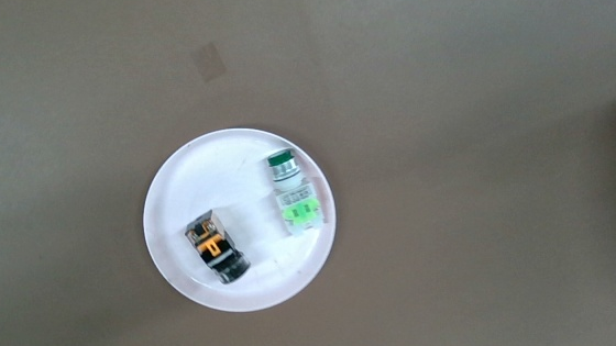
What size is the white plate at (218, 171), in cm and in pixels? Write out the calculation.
True size ~ 18.6 cm
Opposite edges: (143, 220), (334, 220)
Apparent size = 334 - 143 = 191 px
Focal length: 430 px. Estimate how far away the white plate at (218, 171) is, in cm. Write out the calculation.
Depth = focal length * true size / apparent size = 430 * 18.6 / 191 = 41.9 cm
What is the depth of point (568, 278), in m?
0.48
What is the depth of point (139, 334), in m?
0.45
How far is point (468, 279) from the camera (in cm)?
46.5
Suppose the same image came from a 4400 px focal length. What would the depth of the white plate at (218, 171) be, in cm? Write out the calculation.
Depth = focal length * true size / apparent size = 4400 * 18.6 / 191 = 428.5 cm
